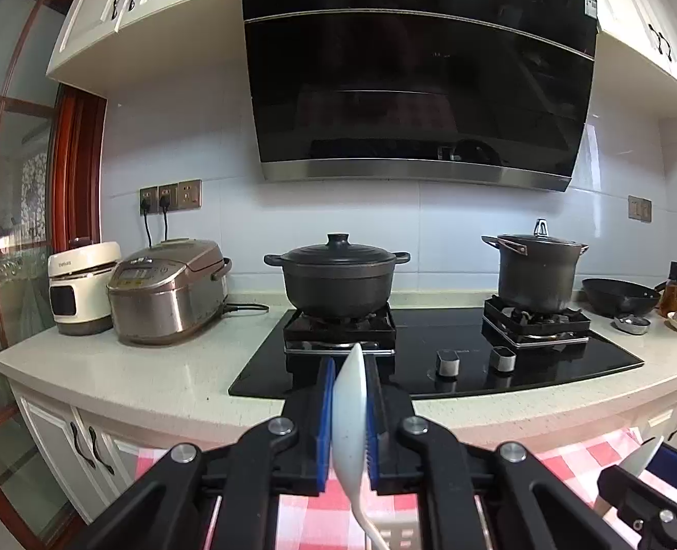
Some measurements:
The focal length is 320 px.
[request] Which one is more distant from the lens: the point at <328, 168> or the point at <355, 406>?
[reply] The more distant is the point at <328, 168>.
[request] How far is the point at <201, 168> from me, looking through this camera? I need it in mm.
[reply] About 910 mm from the camera.
[request] Depth-wise, which is further back, the point at <370, 127> or the point at <221, 456>?
[reply] That's the point at <370, 127>.
[request] How much depth separates the point at <568, 495> from the point at <218, 73>? I need it in mm.
[reply] My estimate is 803 mm.
[request] Let me check the distance from the point at <355, 406> to the point at <568, 495>. I need it in mm.
[reply] ~71 mm
